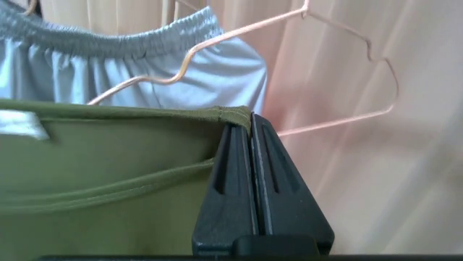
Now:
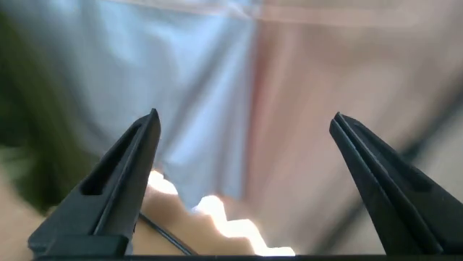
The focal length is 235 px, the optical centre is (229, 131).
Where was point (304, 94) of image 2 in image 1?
[317, 182]
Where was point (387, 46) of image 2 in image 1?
[401, 143]
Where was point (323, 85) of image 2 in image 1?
[337, 175]
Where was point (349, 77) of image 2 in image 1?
[364, 169]
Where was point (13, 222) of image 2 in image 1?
out of view
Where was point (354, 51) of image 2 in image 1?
[367, 145]
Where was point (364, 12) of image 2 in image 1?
[374, 111]
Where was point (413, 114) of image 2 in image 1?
[438, 210]
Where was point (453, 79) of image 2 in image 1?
out of view
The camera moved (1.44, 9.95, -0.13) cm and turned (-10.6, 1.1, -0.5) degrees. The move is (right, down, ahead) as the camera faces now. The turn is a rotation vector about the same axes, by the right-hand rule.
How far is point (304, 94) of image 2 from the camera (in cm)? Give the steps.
Same point in image 1: (317, 182)
Lens distortion: small
With the camera's turn undone = (317, 182) rotated by (10.6, -1.1, 0.5) degrees = (310, 138)
Disparity in y = 138 - 94 = 44 px
Pixels from centre = 138 - 131 = 7 px
Depth = (focal length * move down - pixels from centre * move ahead) / disparity = (235 * 9.95 - 7 * (-0.13)) / 44 = (2338.25 - (-0.91)) / 44 = 2339.16 / 44 = 53.2 cm
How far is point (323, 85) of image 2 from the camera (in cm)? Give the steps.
Same point in image 1: (337, 175)
Lens distortion: small
With the camera's turn undone = (337, 175) rotated by (10.6, -1.1, 0.5) degrees = (330, 132)
Disparity in y = 132 - 85 = 47 px
Pixels from centre = 132 - 131 = 1 px
Depth = (focal length * move down - pixels from centre * move ahead) / disparity = (235 * 9.95 - 1 * (-0.13)) / 47 = (2338.25 - (-0.13)) / 47 = 2338.38 / 47 = 49.8 cm
